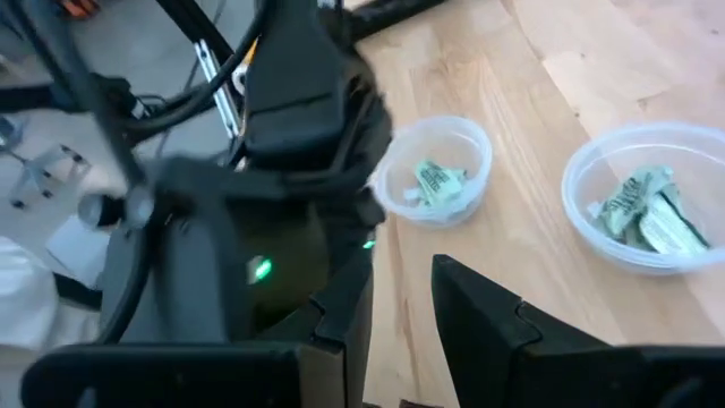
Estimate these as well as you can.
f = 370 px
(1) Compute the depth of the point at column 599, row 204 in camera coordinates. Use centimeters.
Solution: Approx. 28.4 cm
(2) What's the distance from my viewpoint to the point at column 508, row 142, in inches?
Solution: Approx. 13.9 in
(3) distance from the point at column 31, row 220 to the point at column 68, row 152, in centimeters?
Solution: Approx. 67.1 cm
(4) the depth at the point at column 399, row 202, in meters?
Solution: Approx. 0.364 m
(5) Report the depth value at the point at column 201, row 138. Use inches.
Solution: Approx. 93.2 in
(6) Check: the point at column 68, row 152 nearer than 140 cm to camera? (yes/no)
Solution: No
